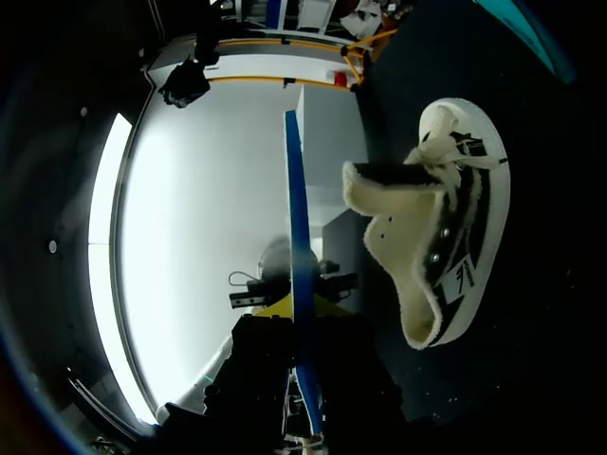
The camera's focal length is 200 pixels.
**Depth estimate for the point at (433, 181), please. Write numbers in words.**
one hundred fourteen millimetres

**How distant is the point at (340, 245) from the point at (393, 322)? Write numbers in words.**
two hundred ninety-eight millimetres

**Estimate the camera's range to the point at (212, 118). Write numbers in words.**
one thousand six hundred twelve millimetres

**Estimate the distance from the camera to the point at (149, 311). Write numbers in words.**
one thousand two hundred fifty-four millimetres

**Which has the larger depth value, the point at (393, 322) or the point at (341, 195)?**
the point at (341, 195)

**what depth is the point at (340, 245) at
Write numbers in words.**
five hundred fifty-five millimetres

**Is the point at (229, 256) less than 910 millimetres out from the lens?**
no

